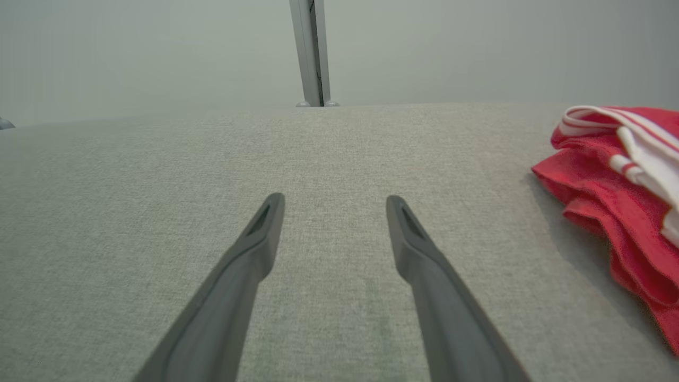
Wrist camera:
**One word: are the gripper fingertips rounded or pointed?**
Rounded

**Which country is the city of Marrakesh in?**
Morocco

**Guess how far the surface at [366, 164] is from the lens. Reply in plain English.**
Relative to the camera, the surface at [366, 164] sits at a depth of 228 millimeters.

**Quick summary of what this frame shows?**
A wrist-camera view of two grey gripper fingers over a light grey fabric-like surface, with a crumpled red cloth with white bands at the right edge.

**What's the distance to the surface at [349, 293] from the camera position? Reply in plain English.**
In this image, the depth of the surface at [349, 293] is roughly 142 millimeters.

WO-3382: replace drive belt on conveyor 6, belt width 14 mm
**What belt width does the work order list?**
The work order lists a belt width of 14 mm.

